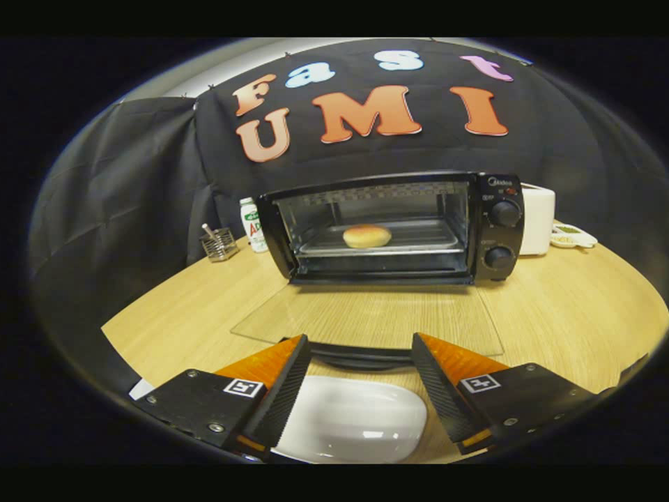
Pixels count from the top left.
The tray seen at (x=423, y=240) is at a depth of three hundred twelve millimetres.
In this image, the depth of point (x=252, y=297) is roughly four hundred two millimetres.
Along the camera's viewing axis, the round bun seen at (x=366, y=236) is three hundred twenty-six millimetres out.
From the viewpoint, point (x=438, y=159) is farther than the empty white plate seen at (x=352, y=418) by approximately five hundred fifty millimetres.
